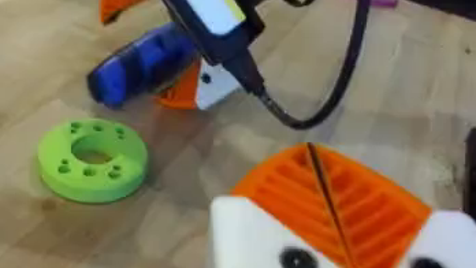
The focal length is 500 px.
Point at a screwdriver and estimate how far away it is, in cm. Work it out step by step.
Location: (141, 64)
Endpoints: (127, 45), (154, 90)
Size in the image = √((154 - 127)² + (90 - 45)²) = 52 px
True size ≈ 5.1 cm
Depth = focal length × true size / size in the image = 500 × 5.1 / 52 = 49.0 cm
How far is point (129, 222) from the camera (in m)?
0.373
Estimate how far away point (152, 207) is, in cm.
39.0
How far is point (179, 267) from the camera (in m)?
0.349
